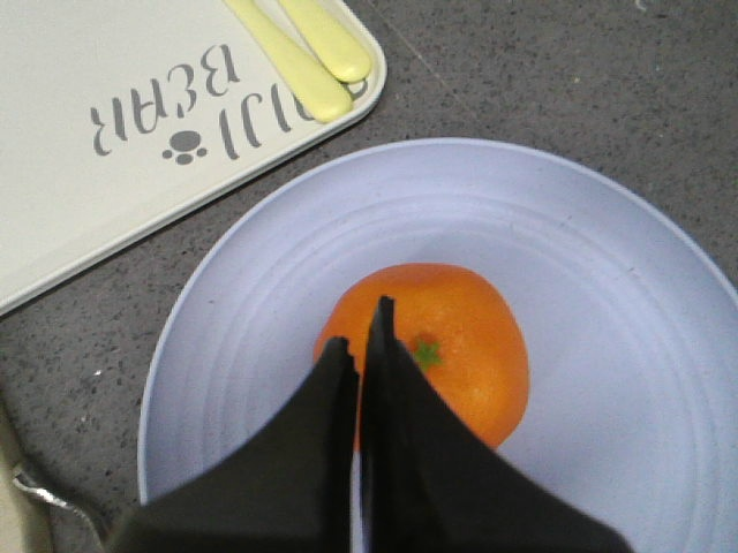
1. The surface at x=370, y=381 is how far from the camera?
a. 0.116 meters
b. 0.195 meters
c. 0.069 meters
a. 0.116 meters
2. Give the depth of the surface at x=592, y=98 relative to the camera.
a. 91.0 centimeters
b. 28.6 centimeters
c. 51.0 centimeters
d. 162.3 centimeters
b. 28.6 centimeters
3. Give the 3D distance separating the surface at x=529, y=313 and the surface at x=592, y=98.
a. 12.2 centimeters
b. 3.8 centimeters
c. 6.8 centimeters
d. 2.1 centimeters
a. 12.2 centimeters
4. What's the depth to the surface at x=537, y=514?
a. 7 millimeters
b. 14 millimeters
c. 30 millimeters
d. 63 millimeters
d. 63 millimeters
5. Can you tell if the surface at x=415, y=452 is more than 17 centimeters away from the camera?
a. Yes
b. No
b. No
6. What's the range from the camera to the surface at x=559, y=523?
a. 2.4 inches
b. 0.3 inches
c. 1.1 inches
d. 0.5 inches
a. 2.4 inches
